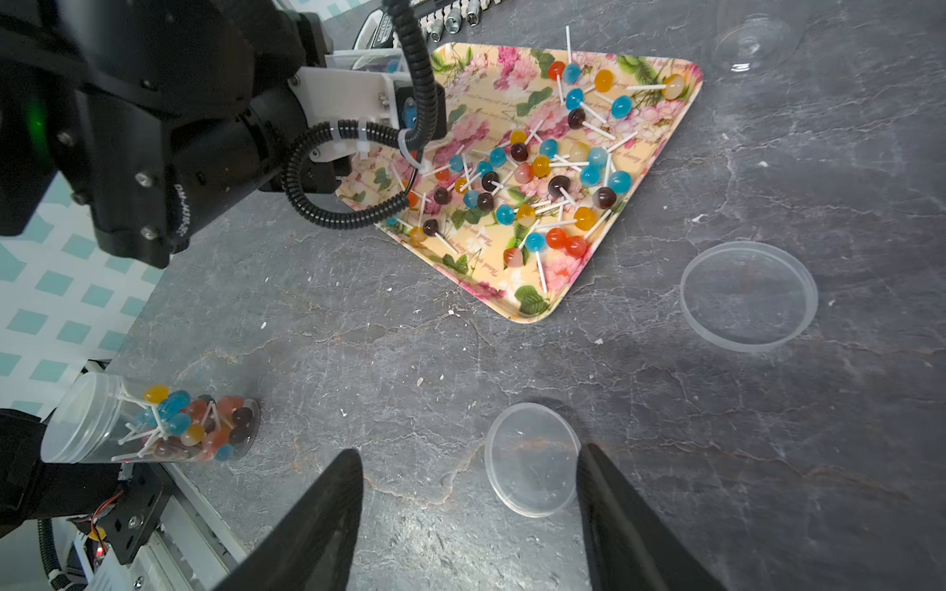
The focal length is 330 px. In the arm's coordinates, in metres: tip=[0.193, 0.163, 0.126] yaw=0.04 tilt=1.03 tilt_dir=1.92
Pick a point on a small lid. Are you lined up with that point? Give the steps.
Small lid: at (533, 444)
Where the gripper would land if it went straight down: (559, 477)
Gap right in the picture ≈ -0.013 m
Gap up in the picture ≈ 0.017 m
Picture right, in the arm's axes = (cos(yaw), sin(yaw)) = (cos(0.04), sin(0.04)) = (0.999, 0.040)
Picture up, in the arm's axes = (-sin(yaw), cos(yaw)) = (-0.040, 0.999)
Move = gap right · picture right + gap up · picture up = -0.013 · (0.999, 0.040) + 0.017 · (-0.040, 0.999) = (-0.014, 0.016) m
Target = tip + move = (0.193, 0.163) + (-0.014, 0.016) = (0.179, 0.179) m
Distance to move = √((-0.014)² + 0.016²) = 0.021 m
Lined up (within 0.02 m)? 0.021 ≥ 0.02, so no
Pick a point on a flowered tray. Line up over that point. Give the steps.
Flowered tray: at (500, 89)
Where the gripper would land if it went straight down: (559, 477)
Gap right in the picture ≈ -0.015 m
Gap up in the picture ≈ 0.318 m
Picture right, in the arm's axes = (cos(yaw), sin(yaw)) = (cos(0.04), sin(0.04)) = (0.999, 0.040)
Picture up, in the arm's axes = (-sin(yaw), cos(yaw)) = (-0.040, 0.999)
Move = gap right · picture right + gap up · picture up = -0.015 · (0.999, 0.040) + 0.318 · (-0.040, 0.999) = (-0.028, 0.317) m
Target = tip + move = (0.193, 0.163) + (-0.028, 0.317) = (0.165, 0.480) m
Distance to move = √((-0.028)² + 0.317²) = 0.318 m
Lined up already (within 0.02 m)? 0.318 ≥ 0.02, so no
